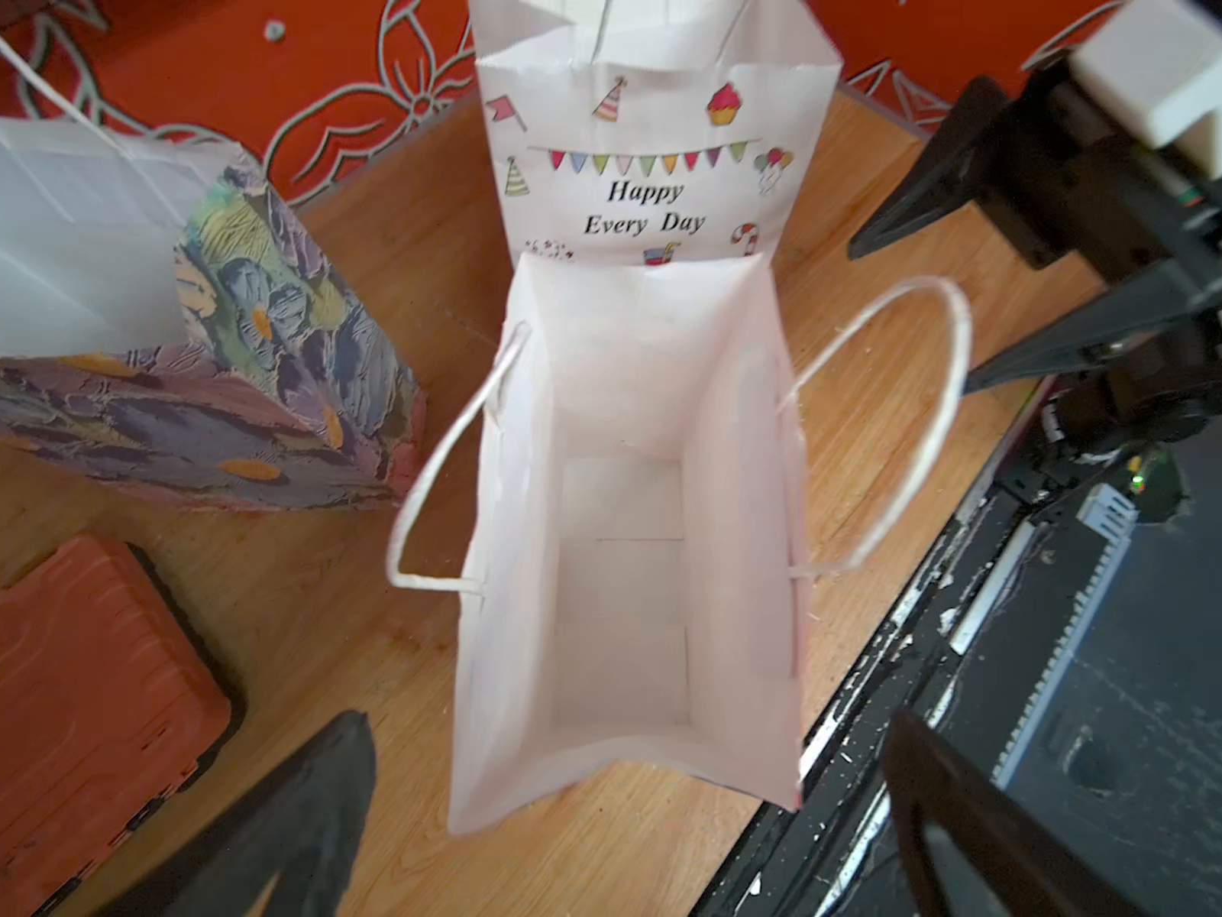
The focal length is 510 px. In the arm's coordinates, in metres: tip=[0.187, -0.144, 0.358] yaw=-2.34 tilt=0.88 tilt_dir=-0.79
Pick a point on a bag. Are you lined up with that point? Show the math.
Bag: at (654, 128)
Where the gripper would land if lowered straight down: (618, 697)
Error right in the image ≈ 0.022 m
Error up in the image ≈ 0.301 m
Image right, in the arm's axes = (cos(yaw), sin(yaw)) = (cos(-2.34), sin(-2.34)) = (-0.696, -0.718)
Image up, in the arm's axes = (-sin(yaw), cos(yaw)) = (0.718, -0.696)
Move = error right * image right + error up * image up = 0.022 * (-0.696, -0.718) + 0.301 * (0.718, -0.696) = (0.201, -0.225) m
New position = tip + move = (0.187, -0.144) + (0.201, -0.225) = (0.388, -0.369) m
Distance to move = sqrt(0.201^2 + (-0.225)^2) = 0.302 m
Lined up (within 0.02 m)? 0.302 >= 0.02, so no
